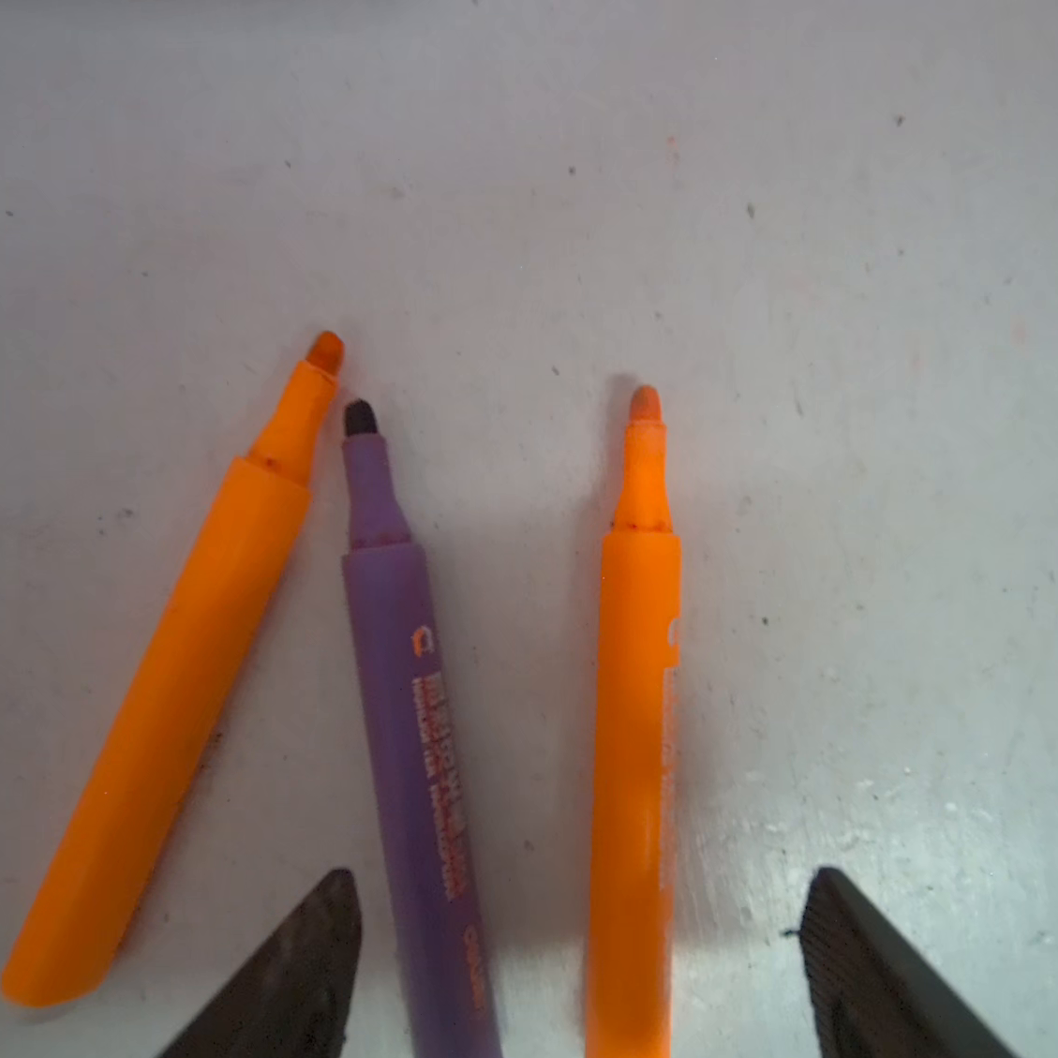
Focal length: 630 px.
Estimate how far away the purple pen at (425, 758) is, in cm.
11.0
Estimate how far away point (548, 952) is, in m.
0.123
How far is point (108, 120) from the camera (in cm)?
12.3
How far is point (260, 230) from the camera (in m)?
0.123
